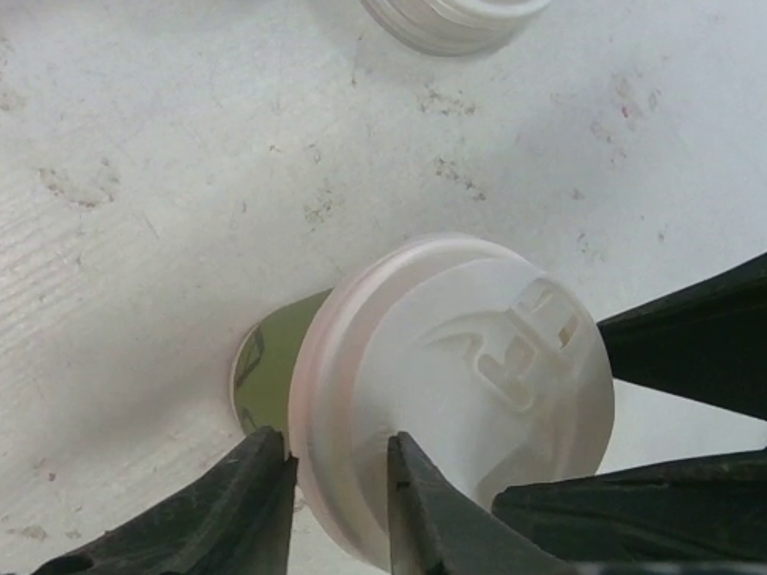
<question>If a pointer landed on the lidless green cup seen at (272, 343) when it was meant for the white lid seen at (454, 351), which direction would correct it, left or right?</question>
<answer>Right</answer>
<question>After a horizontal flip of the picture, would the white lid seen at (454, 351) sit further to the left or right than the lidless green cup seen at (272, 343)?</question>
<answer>Left</answer>
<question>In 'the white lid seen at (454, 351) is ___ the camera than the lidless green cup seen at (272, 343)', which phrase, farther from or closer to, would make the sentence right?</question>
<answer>Closer to</answer>
